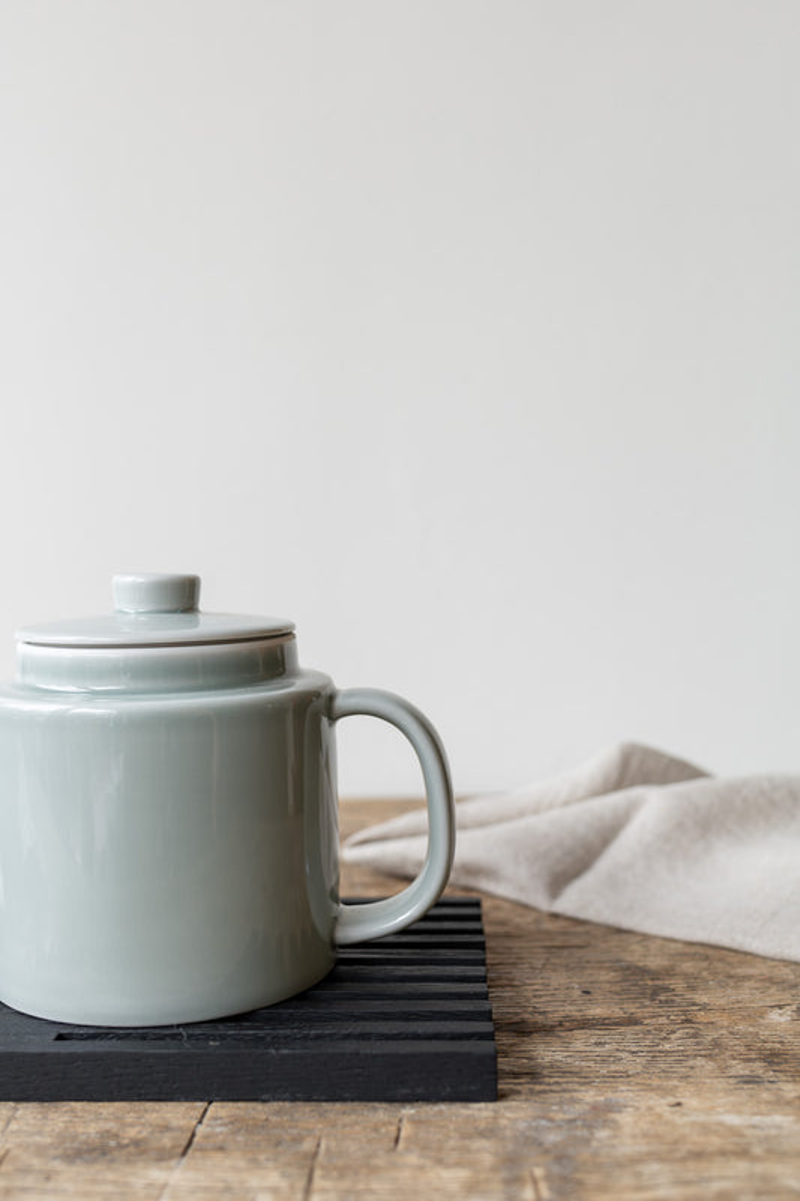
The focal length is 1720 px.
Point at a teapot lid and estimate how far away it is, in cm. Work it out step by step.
Location: (155, 617)
Endpoints: (17, 632), (290, 623)
Size in the image = √((290 − 17)² + (632 − 623)²) = 273 px
True size ≈ 9.0 cm
Depth = focal length × true size / size in the image = 1720 × 9.0 / 273 = 56.7 cm
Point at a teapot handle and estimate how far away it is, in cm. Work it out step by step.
Location: (439, 817)
Endpoints: (400, 928), (403, 700)
Size in the image = √((403 − 400)² + (928 − 700)²) = 228 px
True size ≈ 7.8 cm
Depth = focal length × true size / size in the image = 1720 × 7.8 / 228 = 58.8 cm
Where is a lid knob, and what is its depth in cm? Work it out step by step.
Location: (156, 593)
Endpoints: (113, 592), (198, 593)
Size in the image = √((198 − 113)² + (593 − 592)²) = 85 px
True size ≈ 2.8 cm
Depth = focal length × true size / size in the image = 1720 × 2.8 / 85 = 56.7 cm
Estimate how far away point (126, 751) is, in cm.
53.6
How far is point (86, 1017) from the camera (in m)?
0.547
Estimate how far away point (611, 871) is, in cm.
74.0
